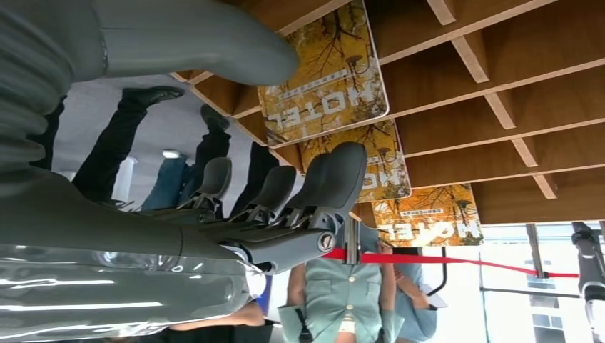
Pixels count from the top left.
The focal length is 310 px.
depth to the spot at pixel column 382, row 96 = 120mm
